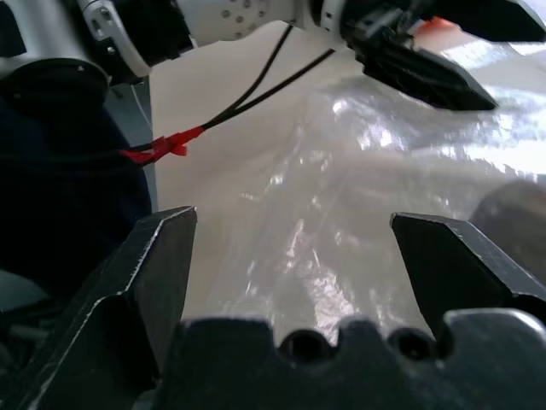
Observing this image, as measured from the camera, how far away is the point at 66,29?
20.4 centimetres

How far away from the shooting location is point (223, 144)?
11.89 inches

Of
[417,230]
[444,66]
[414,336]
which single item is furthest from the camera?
[444,66]

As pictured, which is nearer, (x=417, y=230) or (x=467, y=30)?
(x=417, y=230)

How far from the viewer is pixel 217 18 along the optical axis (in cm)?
22.4

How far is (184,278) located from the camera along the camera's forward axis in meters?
0.086

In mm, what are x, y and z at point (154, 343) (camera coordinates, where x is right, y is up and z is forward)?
(-22, -27, 65)

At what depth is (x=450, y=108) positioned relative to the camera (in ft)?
0.638

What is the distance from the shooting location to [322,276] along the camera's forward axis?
212 mm

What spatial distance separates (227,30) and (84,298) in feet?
0.728

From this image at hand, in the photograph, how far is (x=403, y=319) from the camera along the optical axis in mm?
187

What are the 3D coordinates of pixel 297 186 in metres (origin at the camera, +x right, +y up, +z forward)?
(0.022, 0.014, 0.259)

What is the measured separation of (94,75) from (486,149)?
0.908 ft

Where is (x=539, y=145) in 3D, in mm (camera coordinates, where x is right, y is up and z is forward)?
(194, 42, 238)

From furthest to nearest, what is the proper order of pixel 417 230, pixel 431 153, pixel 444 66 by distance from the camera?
1. pixel 431 153
2. pixel 444 66
3. pixel 417 230

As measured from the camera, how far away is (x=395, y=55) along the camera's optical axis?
0.198 m

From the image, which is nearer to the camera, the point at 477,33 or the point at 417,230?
the point at 417,230

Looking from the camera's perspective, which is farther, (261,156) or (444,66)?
(261,156)

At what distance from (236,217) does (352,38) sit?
0.472 ft

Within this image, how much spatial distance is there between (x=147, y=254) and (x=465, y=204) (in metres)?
0.219

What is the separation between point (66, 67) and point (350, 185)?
0.202 metres

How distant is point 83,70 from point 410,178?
0.231 metres

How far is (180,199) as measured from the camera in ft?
0.900
